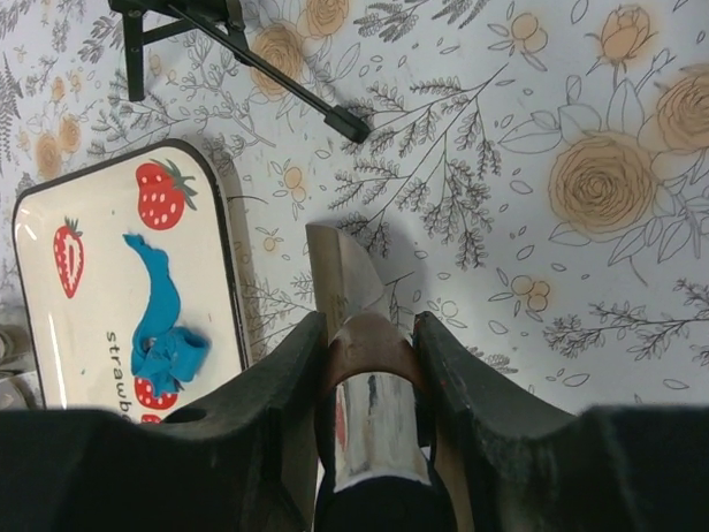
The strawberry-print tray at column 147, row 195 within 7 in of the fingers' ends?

No

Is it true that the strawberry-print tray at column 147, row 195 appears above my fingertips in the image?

Yes

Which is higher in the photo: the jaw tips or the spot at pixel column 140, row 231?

The spot at pixel column 140, row 231

